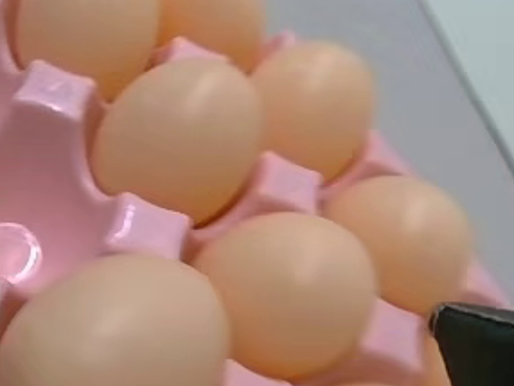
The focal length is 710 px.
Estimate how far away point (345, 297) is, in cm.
16.2
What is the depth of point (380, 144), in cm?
21.4
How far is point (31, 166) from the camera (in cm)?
17.7
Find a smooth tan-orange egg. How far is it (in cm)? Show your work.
Position in the image: (293, 277)
Opposite edges: (261, 215), (326, 367)
Size in pixels = √((326 − 261)² + (367 − 215)²) = 165 px
Real size ≈ 3.9 cm
Depth = focal length × real size / size in pixels = 710 × 3.9 / 165 = 16.8 cm
